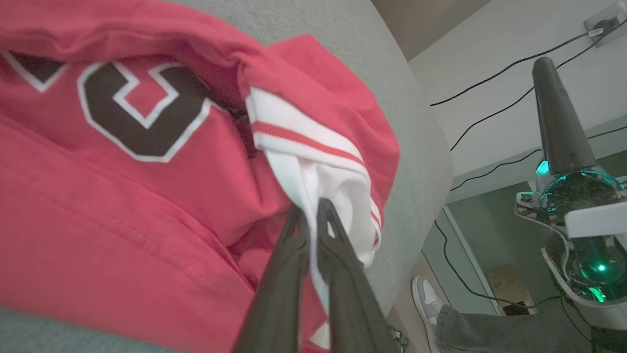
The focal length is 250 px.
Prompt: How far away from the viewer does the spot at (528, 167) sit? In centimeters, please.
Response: About 74 centimeters

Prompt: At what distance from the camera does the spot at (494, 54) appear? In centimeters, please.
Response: About 76 centimeters

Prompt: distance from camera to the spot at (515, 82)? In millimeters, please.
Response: About 755 millimeters

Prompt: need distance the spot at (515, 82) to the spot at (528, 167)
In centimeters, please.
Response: About 26 centimeters

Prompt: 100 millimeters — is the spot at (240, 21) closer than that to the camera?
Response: No

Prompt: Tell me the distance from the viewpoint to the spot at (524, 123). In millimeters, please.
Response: About 767 millimeters

